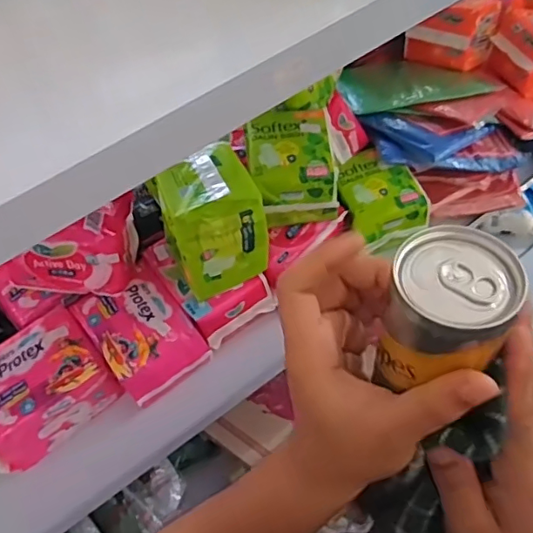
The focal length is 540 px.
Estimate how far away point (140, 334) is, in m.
0.55
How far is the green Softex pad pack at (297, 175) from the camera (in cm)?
58.6
